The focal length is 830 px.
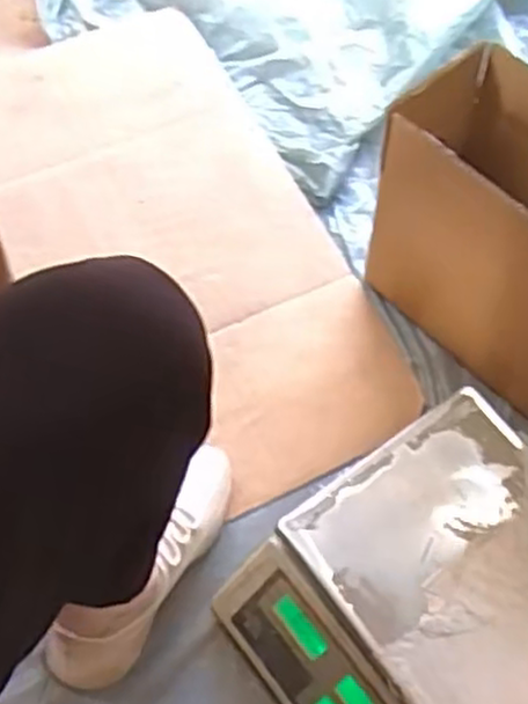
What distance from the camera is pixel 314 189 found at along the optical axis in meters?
1.031

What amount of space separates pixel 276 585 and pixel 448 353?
13.41 inches

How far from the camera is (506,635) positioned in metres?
0.665

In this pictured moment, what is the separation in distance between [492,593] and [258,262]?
18.63 inches

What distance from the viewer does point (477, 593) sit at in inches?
26.84

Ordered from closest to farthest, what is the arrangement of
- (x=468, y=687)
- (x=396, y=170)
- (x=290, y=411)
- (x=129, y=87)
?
(x=468, y=687) < (x=396, y=170) < (x=290, y=411) < (x=129, y=87)

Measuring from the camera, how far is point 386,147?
781mm

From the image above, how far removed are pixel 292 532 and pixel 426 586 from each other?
121 mm

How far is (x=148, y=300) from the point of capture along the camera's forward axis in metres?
0.457

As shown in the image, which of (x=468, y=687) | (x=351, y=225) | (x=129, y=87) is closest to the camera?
(x=468, y=687)

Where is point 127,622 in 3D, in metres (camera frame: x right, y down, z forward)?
(-0.111, 0.221, 0.682)

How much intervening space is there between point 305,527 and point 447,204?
1.074 feet

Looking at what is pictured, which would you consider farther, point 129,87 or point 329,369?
point 129,87

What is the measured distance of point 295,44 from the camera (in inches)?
45.95

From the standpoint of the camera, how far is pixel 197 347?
1.528 feet

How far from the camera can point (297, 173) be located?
3.434 feet

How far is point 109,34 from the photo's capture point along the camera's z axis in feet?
3.928

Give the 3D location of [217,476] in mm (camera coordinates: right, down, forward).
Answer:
(-44, 119, 795)

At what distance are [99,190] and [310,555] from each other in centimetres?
55.3

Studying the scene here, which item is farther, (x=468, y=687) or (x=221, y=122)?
(x=221, y=122)

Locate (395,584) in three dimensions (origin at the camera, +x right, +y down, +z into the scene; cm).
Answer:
(11.0, 19.3, 68.2)

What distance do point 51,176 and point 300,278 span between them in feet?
1.121
